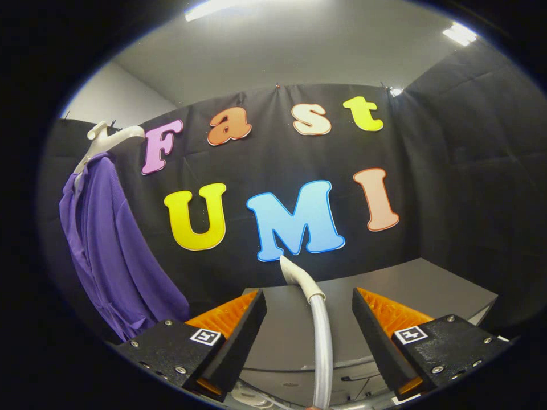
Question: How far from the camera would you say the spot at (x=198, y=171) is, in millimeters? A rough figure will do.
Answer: ~820mm

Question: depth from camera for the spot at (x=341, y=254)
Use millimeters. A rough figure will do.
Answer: ~667mm

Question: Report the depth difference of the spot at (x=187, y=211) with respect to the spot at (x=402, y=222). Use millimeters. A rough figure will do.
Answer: ~128mm

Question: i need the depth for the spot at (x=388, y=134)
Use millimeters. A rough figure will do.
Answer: ~716mm

